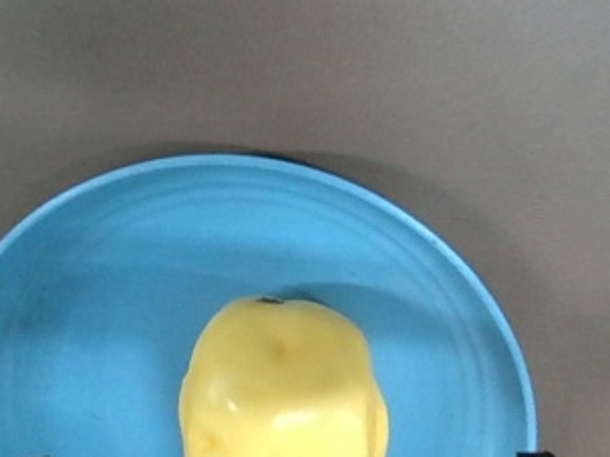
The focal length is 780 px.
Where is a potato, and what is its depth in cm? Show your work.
Pixel: (284, 443)
Endpoints: (184, 445), (387, 445)
Size in pixels = 387 - 184 = 203 px
Physical size ~ 6.1 cm
Distance from the camera = focal length * physical size / size in pixels = 780 * 6.1 / 203 = 23.4 cm
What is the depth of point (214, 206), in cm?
24.7
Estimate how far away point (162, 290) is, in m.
0.258
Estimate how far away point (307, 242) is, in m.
0.248
